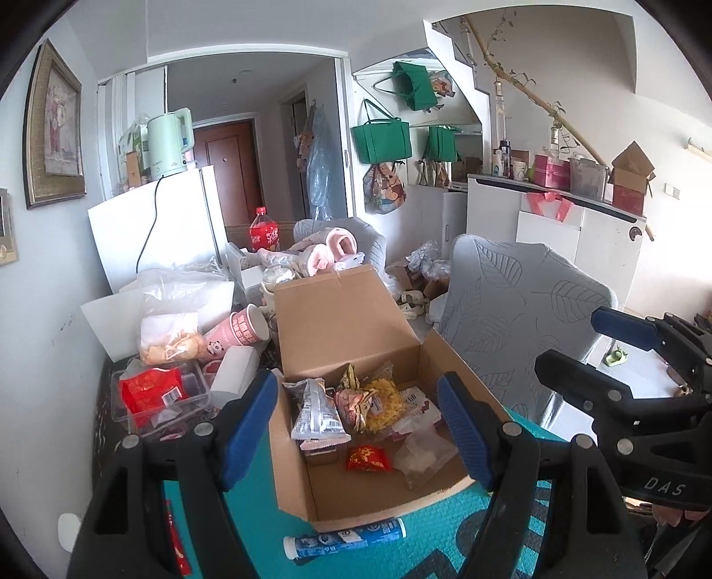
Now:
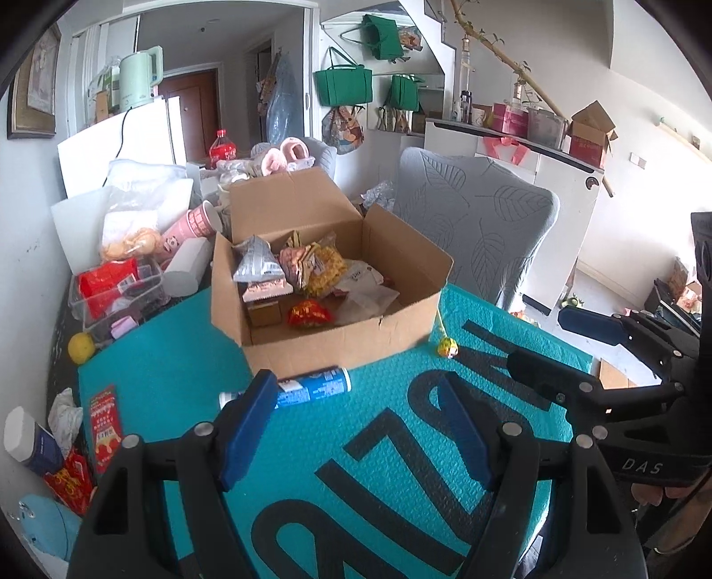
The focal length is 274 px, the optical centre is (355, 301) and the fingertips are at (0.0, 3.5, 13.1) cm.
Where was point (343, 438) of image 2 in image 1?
[395, 575]
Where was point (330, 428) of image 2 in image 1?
[384, 567]
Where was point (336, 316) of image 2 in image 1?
[393, 460]
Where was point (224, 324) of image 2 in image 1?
[290, 504]
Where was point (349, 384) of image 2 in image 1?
[404, 531]
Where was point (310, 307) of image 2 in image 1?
[369, 456]
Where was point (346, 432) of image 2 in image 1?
[398, 570]
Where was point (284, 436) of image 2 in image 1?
[343, 572]
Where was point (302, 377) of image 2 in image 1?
[362, 529]
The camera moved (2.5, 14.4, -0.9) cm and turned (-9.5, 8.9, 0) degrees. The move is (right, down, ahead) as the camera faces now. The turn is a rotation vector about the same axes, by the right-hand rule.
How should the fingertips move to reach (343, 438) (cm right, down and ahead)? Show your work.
Same point in image 1: (395, 575)
Lens distortion: too large to triangulate
Depth: about 26.0 cm
Right of the camera: about -1.3 cm
Down from the camera: about 14.4 cm
Offset = (right, down, depth) - fingertips = (-1.3, 14.4, 26.0) - (0.0, 3.5, 13.1) = (-1.3, 10.9, 12.9) cm
If I closed now, would that point be between the fingertips? no
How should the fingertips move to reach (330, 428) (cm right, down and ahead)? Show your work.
Same point in image 1: (384, 567)
Lens distortion: too large to triangulate
Depth: about 26.9 cm
Right of the camera: about -2.6 cm
Down from the camera: about 13.6 cm
Offset = (right, down, depth) - fingertips = (-2.6, 13.6, 26.9) - (0.0, 3.5, 13.1) = (-2.6, 10.1, 13.8) cm
If I closed now, would that point be between the fingertips? no
